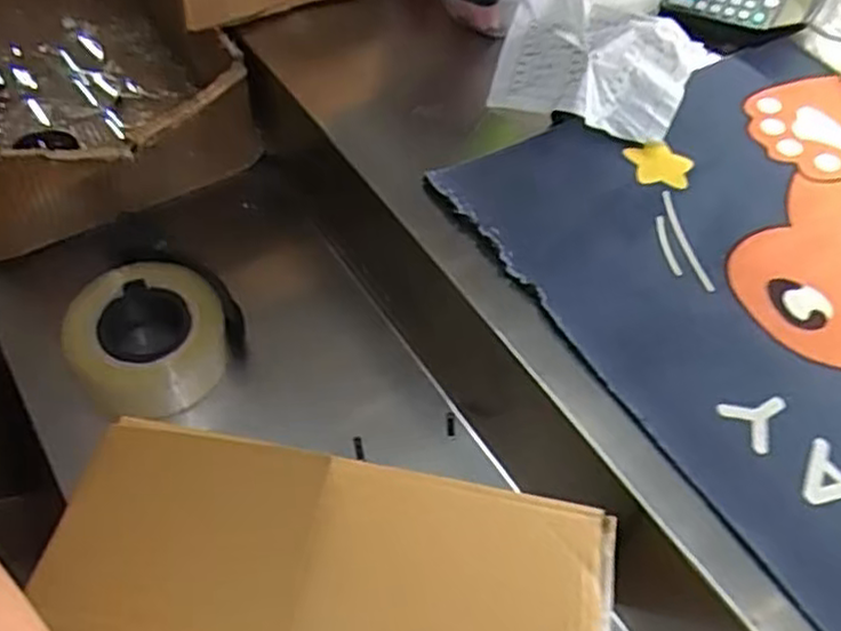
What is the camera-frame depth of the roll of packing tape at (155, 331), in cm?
62.4
